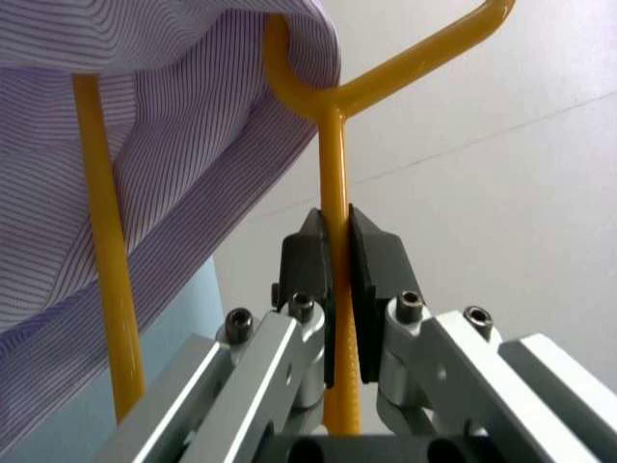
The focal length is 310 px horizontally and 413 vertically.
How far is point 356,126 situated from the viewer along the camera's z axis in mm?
630

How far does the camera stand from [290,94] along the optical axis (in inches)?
5.65

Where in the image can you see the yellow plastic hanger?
(334,159)

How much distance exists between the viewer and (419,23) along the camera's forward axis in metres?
0.69

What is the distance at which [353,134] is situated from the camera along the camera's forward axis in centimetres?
62.6

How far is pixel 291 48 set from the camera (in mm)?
147
